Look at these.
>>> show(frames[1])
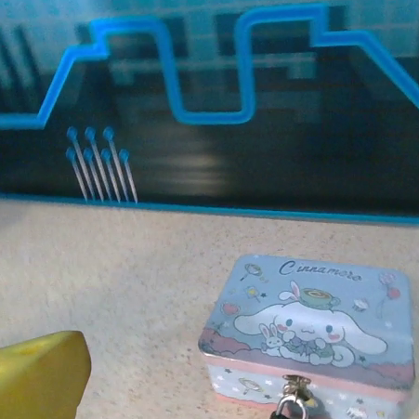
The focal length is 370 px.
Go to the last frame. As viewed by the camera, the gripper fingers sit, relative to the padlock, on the left.
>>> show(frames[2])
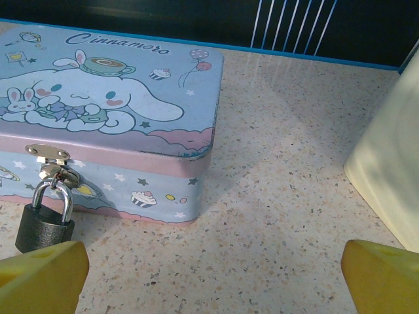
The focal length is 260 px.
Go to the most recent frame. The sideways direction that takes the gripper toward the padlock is left.
